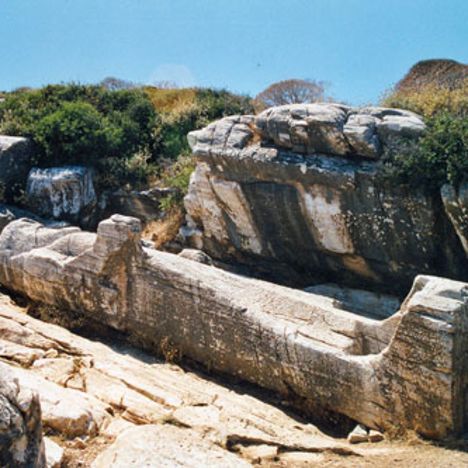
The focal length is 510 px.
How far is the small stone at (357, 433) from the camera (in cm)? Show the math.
Opposite edges: (347, 435), (368, 435)
Actual span ~ 28.3 cm
Span in the image = 368 - 347 = 21 px
Depth = focal length * actual span / span in the image = 510 * 28.3 / 21 = 687.3 cm
